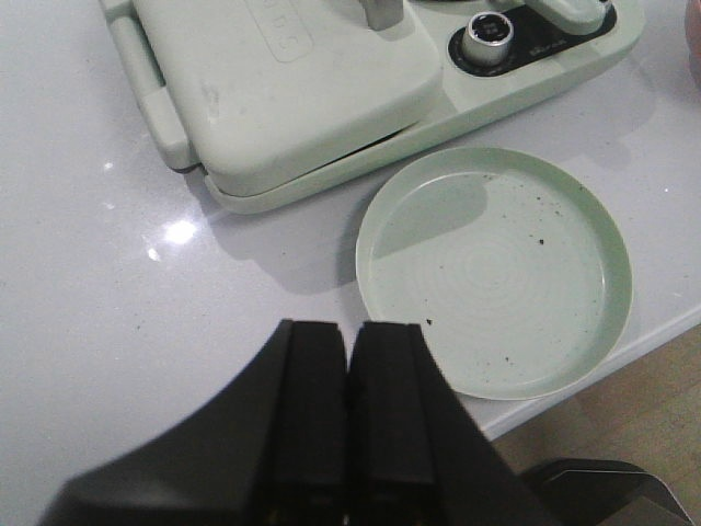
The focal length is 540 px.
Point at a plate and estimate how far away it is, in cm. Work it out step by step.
Pixel: (485, 247)
Opposite edges: (392, 179), (602, 358)
Size in pixels = sqrt((602 - 392)^2 + (358 - 179)^2) = 276 px
Actual size ≈ 18.2 cm
Distance = focal length * actual size / size in pixels = 540 * 18.2 / 276 = 35.6 cm
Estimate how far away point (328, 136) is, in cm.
32.6
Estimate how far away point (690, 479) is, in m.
1.031
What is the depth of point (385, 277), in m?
0.378
